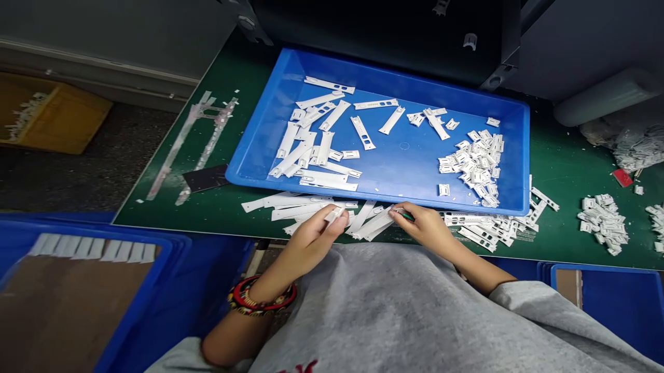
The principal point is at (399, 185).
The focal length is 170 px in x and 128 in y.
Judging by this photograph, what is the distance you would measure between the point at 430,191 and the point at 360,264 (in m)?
0.23

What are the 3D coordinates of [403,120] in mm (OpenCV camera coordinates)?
(9, -214, 419)

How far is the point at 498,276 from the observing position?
0.884ft

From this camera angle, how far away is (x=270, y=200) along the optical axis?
32.9 cm

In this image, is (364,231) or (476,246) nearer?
(364,231)

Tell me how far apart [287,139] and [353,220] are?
26.5 cm

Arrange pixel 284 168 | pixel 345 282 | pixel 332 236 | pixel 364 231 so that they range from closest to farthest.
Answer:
pixel 332 236
pixel 345 282
pixel 364 231
pixel 284 168

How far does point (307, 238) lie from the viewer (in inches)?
7.49

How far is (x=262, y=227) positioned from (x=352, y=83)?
0.46 meters

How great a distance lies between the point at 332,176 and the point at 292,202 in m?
0.10

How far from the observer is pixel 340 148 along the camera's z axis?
37.2 cm

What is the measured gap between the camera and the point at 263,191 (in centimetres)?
33.2

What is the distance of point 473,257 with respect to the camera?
26.0 cm

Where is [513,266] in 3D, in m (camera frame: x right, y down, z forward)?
(0.339, 0.319, 0.502)

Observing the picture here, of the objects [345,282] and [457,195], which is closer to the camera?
[345,282]

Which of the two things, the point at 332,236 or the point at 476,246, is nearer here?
the point at 332,236

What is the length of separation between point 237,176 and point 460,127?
0.49m

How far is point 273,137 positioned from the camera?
34.9 cm

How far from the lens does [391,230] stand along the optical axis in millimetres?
368

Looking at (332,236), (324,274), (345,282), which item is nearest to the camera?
(332,236)

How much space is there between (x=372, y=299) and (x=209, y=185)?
0.40 meters

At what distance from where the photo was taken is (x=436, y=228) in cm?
25.1

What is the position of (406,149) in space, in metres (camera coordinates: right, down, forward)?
(0.016, -0.114, 0.406)
